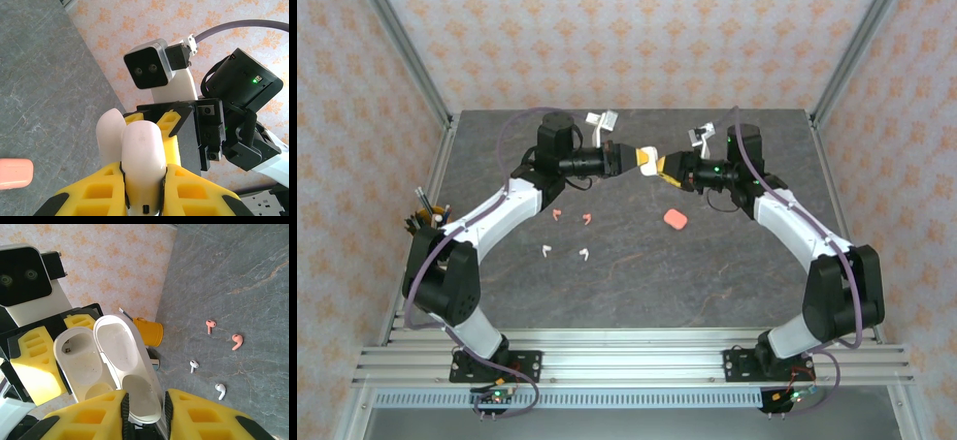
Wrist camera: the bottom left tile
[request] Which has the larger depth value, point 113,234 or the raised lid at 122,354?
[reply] The farther one is point 113,234.
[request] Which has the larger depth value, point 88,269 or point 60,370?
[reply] The farther one is point 88,269.
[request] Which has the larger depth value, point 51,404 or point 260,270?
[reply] The farther one is point 51,404.
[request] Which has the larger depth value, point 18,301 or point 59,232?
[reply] The farther one is point 59,232.
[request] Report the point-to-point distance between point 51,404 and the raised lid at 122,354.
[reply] Roughly 71.4 cm.
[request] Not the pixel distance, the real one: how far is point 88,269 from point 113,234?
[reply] I'd say 16.9 cm.
